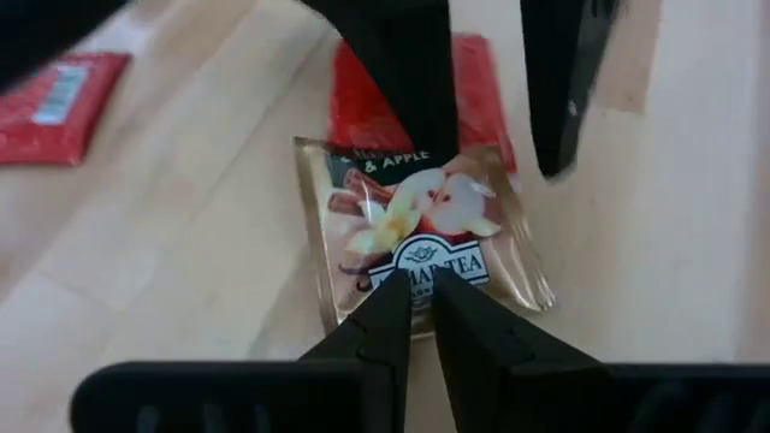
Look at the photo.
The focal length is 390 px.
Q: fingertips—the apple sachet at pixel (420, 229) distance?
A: Roughly 1.7 cm
